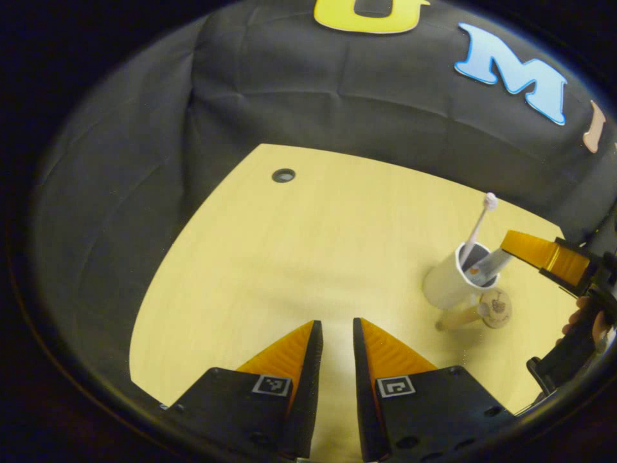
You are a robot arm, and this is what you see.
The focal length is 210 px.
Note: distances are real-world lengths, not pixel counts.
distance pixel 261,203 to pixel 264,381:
0.393m
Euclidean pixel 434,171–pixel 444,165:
0.036m
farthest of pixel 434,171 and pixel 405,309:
Pixel 434,171
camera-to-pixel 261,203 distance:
0.421m
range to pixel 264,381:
0.062m
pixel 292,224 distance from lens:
0.388m
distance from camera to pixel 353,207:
0.407m
